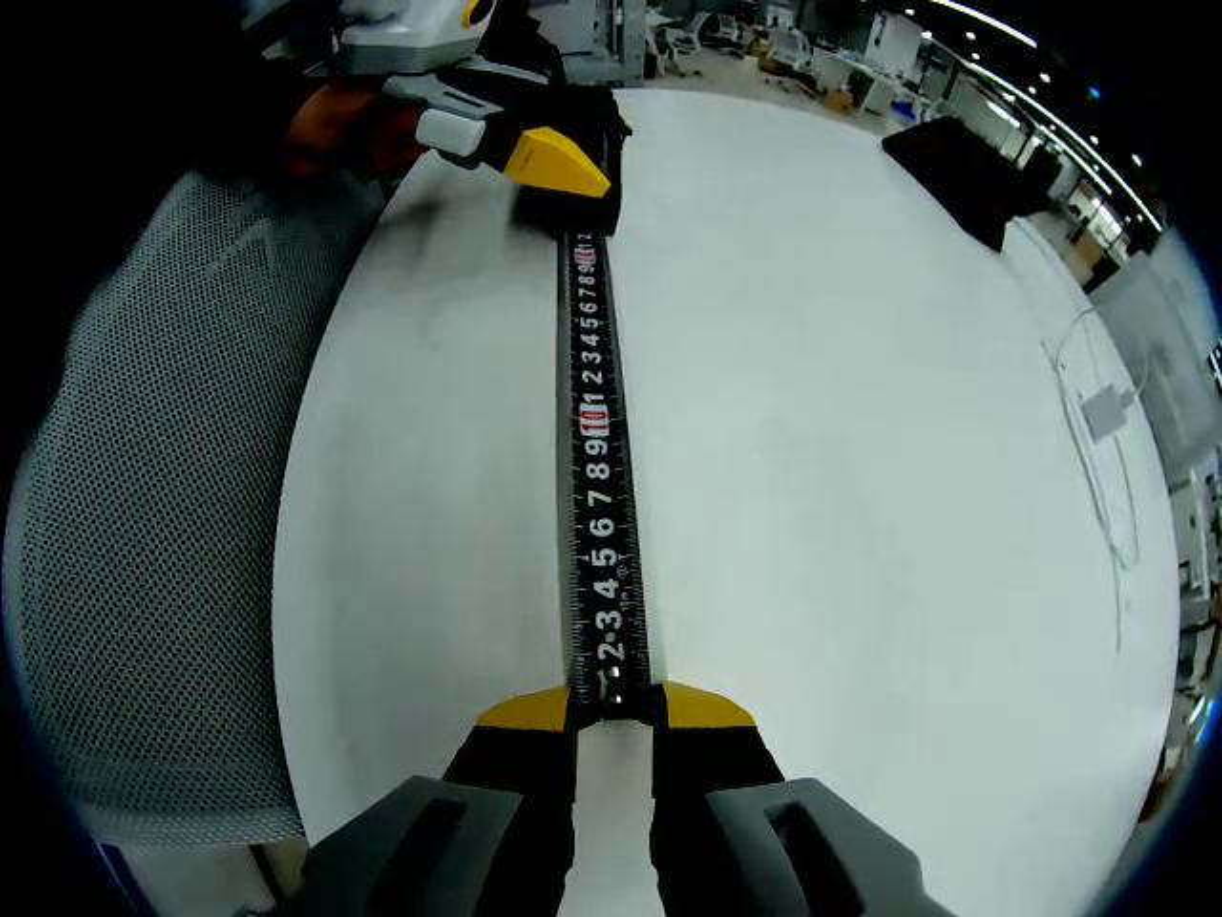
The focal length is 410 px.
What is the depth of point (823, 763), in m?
0.109
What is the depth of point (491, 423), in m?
0.153
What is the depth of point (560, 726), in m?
0.080
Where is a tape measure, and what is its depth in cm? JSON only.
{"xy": [608, 640], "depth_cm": 11.0}
